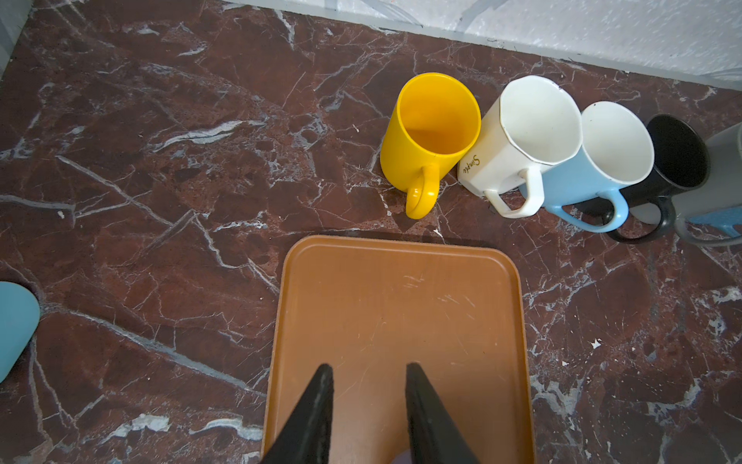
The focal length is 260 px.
Tell me the gap between the fingertips and the light blue cup at (611, 163).
About 0.342 m

In the wrist camera image, what side-to-side and up-down translation aligns the tool tip with the mug at (434, 128)?
Right: 0.079 m / up: 0.052 m

Moving forward 0.2 m along where it's aimed, does the hand stay short of the mug at (434, 128)? (Y/N)
Y

